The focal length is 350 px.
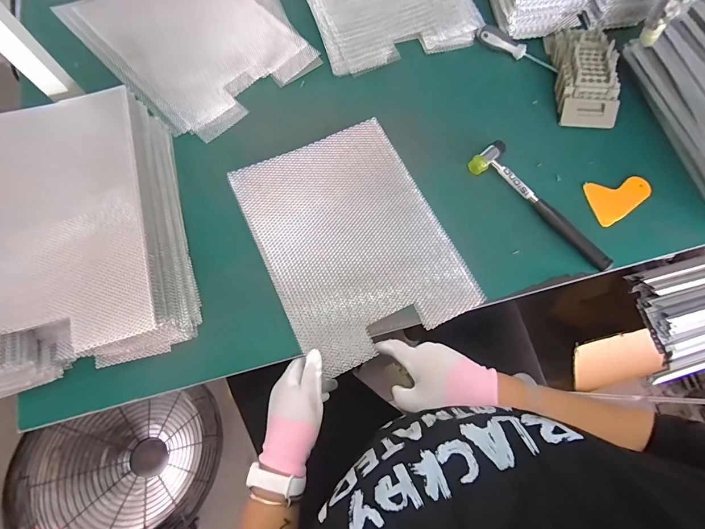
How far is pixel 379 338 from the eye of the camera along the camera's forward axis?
46.6 cm

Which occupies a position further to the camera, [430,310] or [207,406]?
[207,406]

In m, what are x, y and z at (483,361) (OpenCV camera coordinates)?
(0.219, 0.162, 0.581)

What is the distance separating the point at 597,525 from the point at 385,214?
398mm

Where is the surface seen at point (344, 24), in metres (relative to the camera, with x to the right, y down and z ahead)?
(-0.014, -0.407, 0.592)

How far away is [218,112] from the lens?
56.6 cm

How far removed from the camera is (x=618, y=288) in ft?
3.046

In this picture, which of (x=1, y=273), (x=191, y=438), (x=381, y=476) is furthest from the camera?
(x=191, y=438)

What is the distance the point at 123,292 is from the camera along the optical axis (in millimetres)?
390

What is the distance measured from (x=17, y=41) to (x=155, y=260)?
0.300m

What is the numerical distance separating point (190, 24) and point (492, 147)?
0.556m

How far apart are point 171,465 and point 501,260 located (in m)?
0.897

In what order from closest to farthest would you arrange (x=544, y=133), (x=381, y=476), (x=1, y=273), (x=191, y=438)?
(x=381, y=476) < (x=1, y=273) < (x=544, y=133) < (x=191, y=438)

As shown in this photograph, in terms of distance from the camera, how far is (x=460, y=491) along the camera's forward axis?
264mm

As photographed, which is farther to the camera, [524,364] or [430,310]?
[524,364]

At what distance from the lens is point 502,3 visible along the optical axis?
0.600 meters

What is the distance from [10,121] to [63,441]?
63.3cm

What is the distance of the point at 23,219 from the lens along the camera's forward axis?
446 mm

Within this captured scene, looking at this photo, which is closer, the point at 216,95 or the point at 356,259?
the point at 356,259

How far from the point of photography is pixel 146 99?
55.0 centimetres

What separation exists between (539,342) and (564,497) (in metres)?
1.008

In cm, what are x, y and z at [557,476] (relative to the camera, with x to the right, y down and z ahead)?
(14.7, 15.2, 25.0)

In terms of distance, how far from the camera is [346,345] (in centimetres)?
46.1
